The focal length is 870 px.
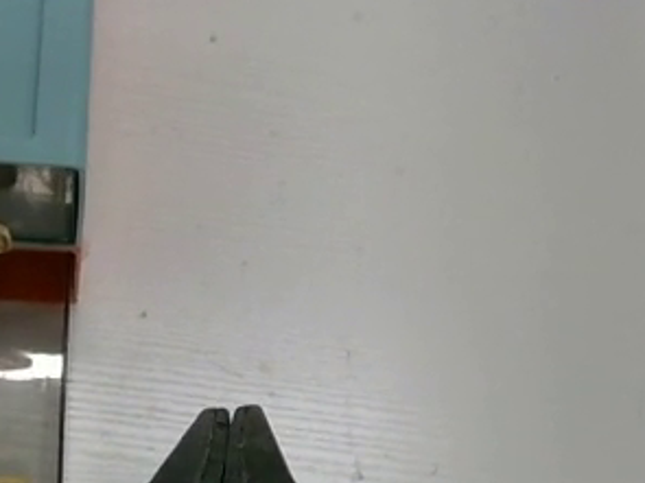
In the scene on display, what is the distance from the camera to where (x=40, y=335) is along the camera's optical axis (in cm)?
37.4

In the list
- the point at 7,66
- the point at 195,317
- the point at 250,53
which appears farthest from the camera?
the point at 250,53

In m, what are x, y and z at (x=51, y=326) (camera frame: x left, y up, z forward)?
(0.121, -0.038, 0.377)

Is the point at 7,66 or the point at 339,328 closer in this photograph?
the point at 7,66

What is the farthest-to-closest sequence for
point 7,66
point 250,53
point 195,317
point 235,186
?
1. point 250,53
2. point 235,186
3. point 195,317
4. point 7,66

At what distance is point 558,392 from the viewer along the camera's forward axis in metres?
0.438

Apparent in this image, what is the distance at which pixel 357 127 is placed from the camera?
46.0 centimetres

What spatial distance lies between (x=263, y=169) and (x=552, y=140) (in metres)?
0.167

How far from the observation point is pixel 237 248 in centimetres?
41.8

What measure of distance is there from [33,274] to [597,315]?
0.937ft

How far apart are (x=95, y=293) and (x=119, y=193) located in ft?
0.169

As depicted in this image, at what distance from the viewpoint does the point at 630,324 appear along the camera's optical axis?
18.26 inches

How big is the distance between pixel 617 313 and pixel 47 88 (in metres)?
0.325

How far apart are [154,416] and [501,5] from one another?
310 mm

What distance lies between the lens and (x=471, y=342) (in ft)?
1.425

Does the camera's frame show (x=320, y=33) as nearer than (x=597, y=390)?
No

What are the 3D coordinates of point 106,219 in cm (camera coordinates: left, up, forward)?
(10.2, 1.0, 40.4)

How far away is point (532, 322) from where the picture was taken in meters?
0.448

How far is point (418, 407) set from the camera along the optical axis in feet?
1.358

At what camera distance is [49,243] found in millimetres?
310

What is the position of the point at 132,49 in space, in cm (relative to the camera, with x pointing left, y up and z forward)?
(9.7, 9.7, 44.0)

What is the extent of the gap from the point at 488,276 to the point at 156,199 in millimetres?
173
